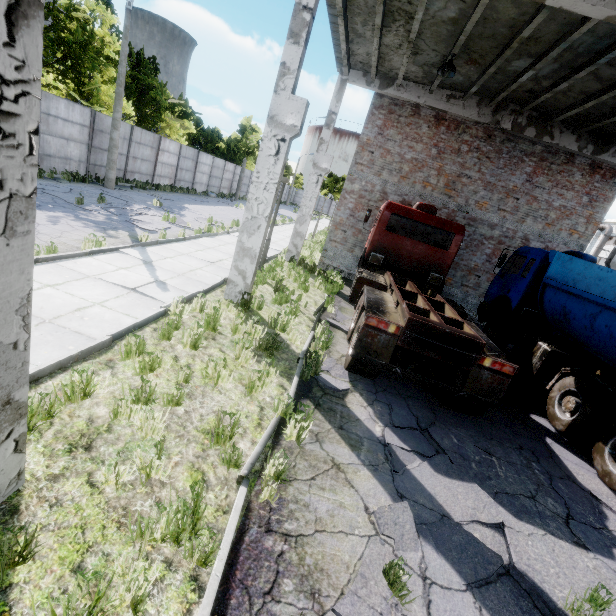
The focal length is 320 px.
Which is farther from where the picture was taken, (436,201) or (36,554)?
(436,201)

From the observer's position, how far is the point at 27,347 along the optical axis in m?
2.38

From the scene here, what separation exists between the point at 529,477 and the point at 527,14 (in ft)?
32.4

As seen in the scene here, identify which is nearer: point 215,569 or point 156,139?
point 215,569

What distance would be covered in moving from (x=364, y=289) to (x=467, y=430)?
3.59 metres

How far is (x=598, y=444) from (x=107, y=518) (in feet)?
26.1

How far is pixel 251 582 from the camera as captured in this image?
2.69 metres

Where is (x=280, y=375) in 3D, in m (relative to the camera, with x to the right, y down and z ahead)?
(-0.49, 1.20, 5.73)

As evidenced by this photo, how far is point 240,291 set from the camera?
26.7ft

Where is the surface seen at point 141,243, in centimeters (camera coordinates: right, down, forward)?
(-519, -202, 995)

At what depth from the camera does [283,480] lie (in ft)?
12.2

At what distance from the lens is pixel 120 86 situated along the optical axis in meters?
16.3

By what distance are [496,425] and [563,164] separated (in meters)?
12.2

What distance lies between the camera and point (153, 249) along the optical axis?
10.2m

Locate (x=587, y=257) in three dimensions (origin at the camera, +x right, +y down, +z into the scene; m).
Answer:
(8.59, -1.56, 9.82)

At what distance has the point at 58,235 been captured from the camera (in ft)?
28.7

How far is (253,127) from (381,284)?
147 feet

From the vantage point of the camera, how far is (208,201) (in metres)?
26.6

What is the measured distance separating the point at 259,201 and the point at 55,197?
10257mm

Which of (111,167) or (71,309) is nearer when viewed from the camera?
(71,309)

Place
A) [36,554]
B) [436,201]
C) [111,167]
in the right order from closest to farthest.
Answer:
[36,554], [436,201], [111,167]

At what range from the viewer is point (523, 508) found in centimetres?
450

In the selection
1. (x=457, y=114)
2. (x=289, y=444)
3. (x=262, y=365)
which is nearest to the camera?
(x=289, y=444)
